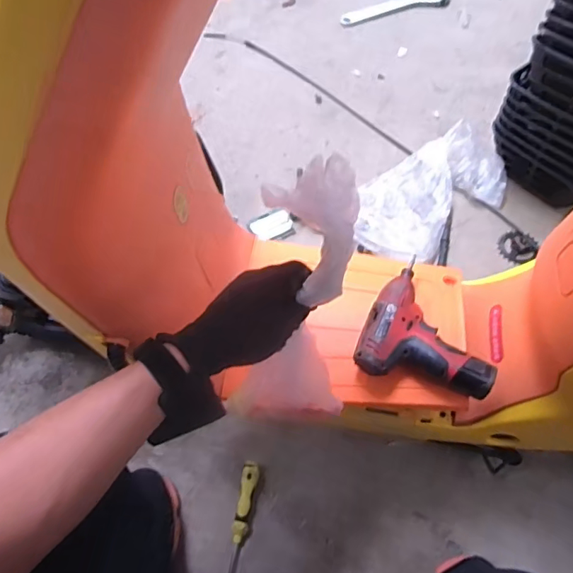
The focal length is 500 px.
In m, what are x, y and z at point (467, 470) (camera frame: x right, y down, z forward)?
(0.307, 0.312, 0.838)

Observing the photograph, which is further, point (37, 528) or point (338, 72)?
point (338, 72)

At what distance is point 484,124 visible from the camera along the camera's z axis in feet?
4.042

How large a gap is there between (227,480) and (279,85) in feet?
3.267

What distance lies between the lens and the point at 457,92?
51.26 inches

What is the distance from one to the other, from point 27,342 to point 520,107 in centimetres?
107.6

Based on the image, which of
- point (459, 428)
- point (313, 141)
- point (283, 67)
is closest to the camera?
point (459, 428)

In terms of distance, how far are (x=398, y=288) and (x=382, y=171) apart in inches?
22.82

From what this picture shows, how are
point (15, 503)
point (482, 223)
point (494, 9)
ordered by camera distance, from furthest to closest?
point (494, 9) → point (482, 223) → point (15, 503)

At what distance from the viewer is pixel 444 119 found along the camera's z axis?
4.133ft

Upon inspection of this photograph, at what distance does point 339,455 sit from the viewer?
85.3 cm

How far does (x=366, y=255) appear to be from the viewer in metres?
1.055

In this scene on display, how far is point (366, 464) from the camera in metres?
0.848

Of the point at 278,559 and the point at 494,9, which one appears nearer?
the point at 278,559

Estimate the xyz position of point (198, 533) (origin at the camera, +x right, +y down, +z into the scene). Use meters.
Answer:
(-0.142, 0.398, 0.796)

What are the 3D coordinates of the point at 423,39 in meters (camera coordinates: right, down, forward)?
(0.391, -0.705, 1.423)

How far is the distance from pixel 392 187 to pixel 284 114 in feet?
1.186

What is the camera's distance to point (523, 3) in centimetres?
149.7

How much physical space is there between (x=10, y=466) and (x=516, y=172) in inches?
43.31

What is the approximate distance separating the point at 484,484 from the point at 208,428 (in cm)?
47.8

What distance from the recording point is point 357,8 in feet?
4.898

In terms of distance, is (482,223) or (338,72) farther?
(338,72)

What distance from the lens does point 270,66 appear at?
1367 mm
